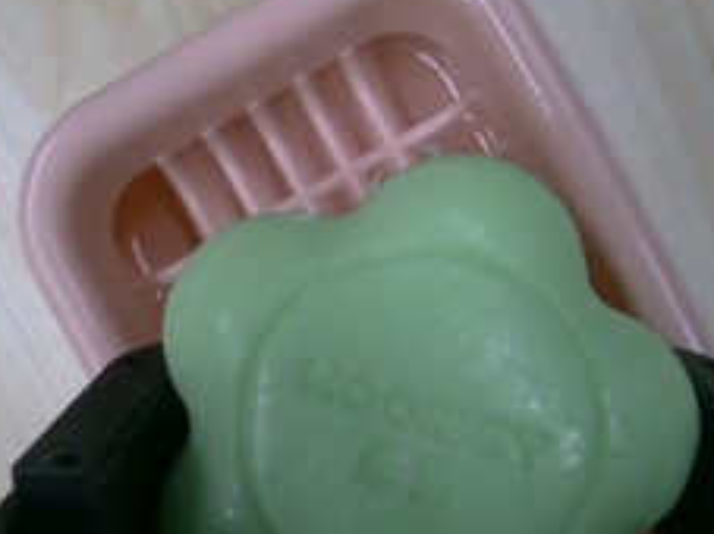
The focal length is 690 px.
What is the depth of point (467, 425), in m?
0.069
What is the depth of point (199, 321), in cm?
7.5
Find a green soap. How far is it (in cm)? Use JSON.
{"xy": [445, 416], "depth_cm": 7.0}
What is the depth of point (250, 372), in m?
0.073
